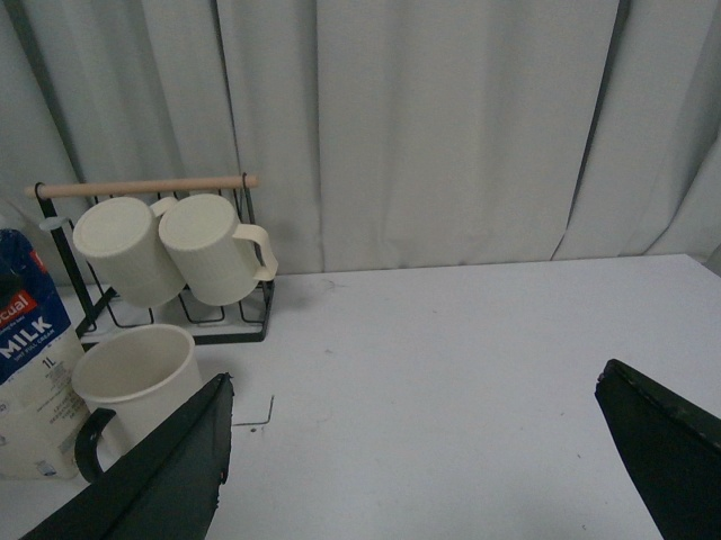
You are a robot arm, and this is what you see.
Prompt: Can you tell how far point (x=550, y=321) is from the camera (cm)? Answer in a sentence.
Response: I'd estimate 54.5 centimeters.

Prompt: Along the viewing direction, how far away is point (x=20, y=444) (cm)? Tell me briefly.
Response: About 35.2 centimeters.

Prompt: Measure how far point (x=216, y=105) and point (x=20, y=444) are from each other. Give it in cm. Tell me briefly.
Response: About 36.7 centimeters apart.

